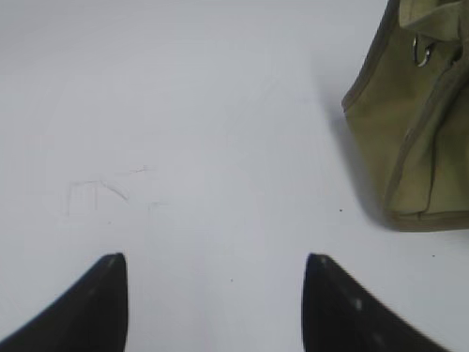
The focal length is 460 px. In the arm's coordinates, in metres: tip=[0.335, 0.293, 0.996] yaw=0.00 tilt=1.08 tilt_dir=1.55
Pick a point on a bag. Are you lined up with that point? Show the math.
Bag: pixel (439, 123)
Spot straight below the gripper: below the image
Offset right in the image: about 0.179 m
Offset up in the image: about 0.207 m
Image right, in the arm's axes = (cos(yaw), sin(yaw)) = (cos(0.00), sin(0.00)) = (1.000, 0.000)
Image up, in the arm's axes = (-sin(yaw), cos(yaw)) = (0.000, 1.000)
Move = offset right * image right + offset up * image up = 0.179 * (1.000, 0.000) + 0.207 * (0.000, 1.000) = (0.179, 0.207) m
New position = tip + move = (0.335, 0.293) + (0.179, 0.207) = (0.514, 0.500) m
Distance to move = sqrt(0.179^2 + 0.207^2) = 0.274 m
Lined up (within 0.02 m)? 0.274 >= 0.02, so no
